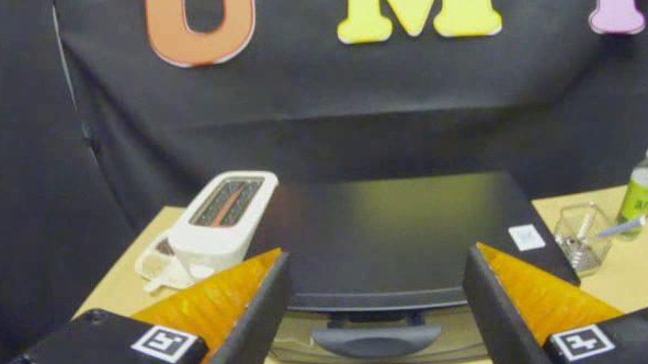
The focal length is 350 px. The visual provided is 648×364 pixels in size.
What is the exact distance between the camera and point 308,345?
338mm

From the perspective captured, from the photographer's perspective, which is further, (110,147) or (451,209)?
(110,147)

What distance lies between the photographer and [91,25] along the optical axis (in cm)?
69.1

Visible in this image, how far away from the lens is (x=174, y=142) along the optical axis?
81.3 centimetres

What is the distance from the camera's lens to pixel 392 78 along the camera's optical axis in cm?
68.5

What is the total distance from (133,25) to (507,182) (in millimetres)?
882

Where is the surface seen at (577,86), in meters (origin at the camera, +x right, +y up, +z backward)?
(0.565, 0.222, -0.615)

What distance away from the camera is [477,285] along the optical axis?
125 mm

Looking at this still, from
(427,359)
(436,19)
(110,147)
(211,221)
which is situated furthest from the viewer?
(110,147)

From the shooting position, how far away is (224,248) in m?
0.425

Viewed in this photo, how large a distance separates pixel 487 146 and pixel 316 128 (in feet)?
1.252

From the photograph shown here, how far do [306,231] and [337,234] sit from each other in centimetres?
3.6

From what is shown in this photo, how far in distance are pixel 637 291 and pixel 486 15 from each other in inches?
26.45

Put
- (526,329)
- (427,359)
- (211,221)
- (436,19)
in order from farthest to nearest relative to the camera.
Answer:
1. (436,19)
2. (211,221)
3. (427,359)
4. (526,329)

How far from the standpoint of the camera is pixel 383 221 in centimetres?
39.1

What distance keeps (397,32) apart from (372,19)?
0.061m

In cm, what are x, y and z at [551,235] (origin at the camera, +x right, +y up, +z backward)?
(22.9, -7.5, -31.0)

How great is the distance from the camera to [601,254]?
417 mm

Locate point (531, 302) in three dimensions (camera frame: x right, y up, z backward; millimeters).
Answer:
(64, -49, -95)

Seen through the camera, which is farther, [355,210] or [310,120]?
[310,120]

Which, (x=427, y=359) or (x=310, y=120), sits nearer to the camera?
(x=427, y=359)

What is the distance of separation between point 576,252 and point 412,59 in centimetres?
52.7

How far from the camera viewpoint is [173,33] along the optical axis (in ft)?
2.284
